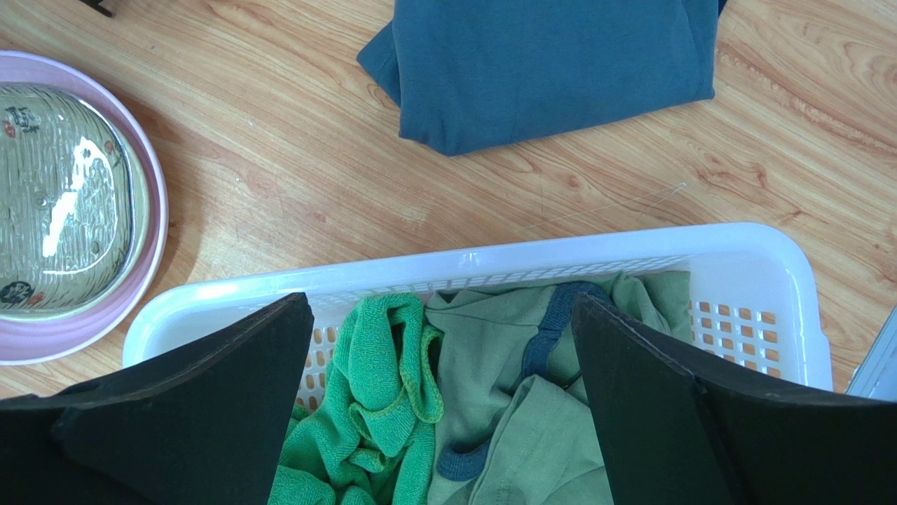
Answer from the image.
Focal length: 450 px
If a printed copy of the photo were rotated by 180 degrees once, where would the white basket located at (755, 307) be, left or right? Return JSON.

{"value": "left"}

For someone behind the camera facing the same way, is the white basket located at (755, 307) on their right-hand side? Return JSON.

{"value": "yes"}

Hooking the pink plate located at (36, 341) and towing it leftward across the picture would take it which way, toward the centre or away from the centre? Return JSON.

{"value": "away from the centre"}

